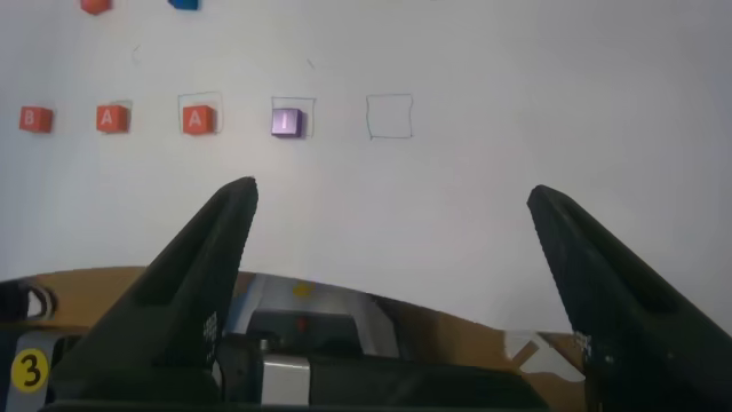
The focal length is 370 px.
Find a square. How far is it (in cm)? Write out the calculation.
Location: (387, 107)
Endpoints: (367, 116), (411, 116)
Size in pixels = 411 - 367 = 44 px
True size: about 4.7 cm
Distance = focal length * true size / size in pixels = 370 * 4.7 / 44 = 39.5 cm
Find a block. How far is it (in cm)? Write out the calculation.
Location: (199, 115)
Endpoints: (183, 120), (214, 120)
Size in pixels = 214 - 183 = 31 px
True size: about 3.4 cm
Distance = focal length * true size / size in pixels = 370 * 3.4 / 31 = 40.6 cm
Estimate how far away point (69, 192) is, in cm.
47.1
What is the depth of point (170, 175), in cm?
44.7
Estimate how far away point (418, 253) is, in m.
0.39
